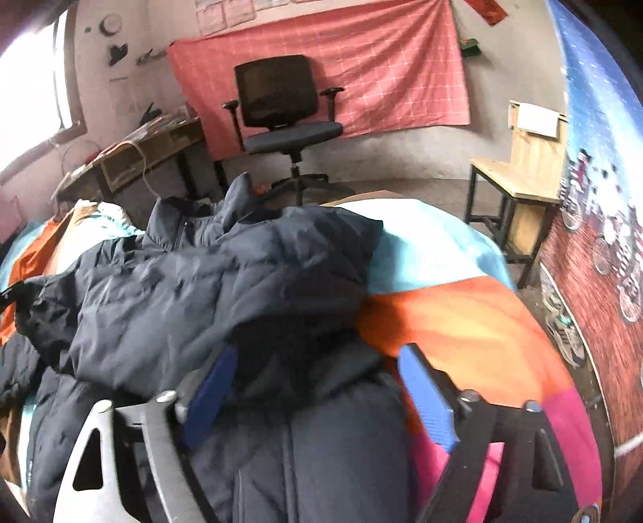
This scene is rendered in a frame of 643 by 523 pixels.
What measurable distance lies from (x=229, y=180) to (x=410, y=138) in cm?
133.3

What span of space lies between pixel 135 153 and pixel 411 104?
62.94 inches

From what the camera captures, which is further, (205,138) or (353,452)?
(205,138)

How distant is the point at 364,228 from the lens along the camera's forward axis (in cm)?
29.1

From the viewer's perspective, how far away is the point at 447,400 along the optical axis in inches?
2.64

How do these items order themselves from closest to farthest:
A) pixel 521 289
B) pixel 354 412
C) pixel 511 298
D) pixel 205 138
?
pixel 354 412, pixel 511 298, pixel 521 289, pixel 205 138

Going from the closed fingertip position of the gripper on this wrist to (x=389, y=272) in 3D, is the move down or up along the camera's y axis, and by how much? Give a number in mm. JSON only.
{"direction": "up", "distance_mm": 42}

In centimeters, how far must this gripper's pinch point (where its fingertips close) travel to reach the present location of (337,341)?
7.0

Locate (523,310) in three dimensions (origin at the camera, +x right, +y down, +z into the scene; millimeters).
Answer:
(246, 39, 219)

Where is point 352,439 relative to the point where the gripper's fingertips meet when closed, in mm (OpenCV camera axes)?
(20, 63, -2)

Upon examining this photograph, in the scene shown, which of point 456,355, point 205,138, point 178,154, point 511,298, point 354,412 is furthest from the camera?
point 205,138

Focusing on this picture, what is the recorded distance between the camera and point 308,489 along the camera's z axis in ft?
0.342

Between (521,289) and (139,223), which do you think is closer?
(521,289)

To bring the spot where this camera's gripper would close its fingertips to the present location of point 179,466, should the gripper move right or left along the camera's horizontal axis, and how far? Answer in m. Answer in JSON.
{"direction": "left", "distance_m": 0.036}

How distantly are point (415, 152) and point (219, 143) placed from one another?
1.342 m

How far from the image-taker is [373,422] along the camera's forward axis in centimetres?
13.8

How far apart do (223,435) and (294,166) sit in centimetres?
136.8

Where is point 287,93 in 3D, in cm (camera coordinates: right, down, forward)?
(-17.5, -105.5, 111.6)

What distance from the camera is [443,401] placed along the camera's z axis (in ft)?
0.221

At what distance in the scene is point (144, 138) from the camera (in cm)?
75.7

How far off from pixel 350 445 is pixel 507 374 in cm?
14.1

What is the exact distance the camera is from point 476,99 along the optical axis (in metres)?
1.107

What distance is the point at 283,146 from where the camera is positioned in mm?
978

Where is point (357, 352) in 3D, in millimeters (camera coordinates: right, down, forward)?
(30, 57, 183)

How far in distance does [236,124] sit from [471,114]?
5.073 feet

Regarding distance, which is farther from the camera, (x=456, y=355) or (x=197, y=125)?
(x=197, y=125)

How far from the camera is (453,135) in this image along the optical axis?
4.379 ft
